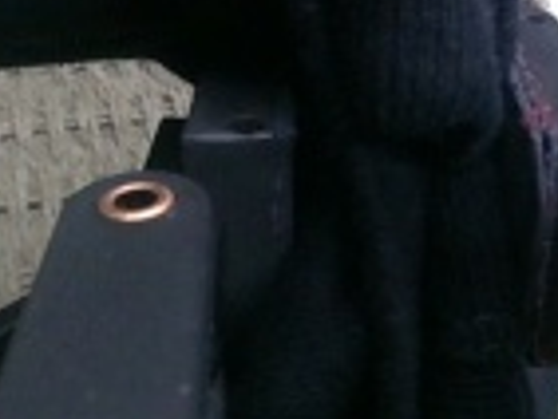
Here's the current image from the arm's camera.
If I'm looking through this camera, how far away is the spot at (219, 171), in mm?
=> 84 mm.
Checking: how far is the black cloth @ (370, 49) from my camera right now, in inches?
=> 3.3 in.
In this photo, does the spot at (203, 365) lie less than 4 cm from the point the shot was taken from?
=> No.
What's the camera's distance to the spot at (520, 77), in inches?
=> 3.5 in.
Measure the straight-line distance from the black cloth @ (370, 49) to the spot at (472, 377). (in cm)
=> 3.5 cm.
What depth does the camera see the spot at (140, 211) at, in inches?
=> 3.1 in.
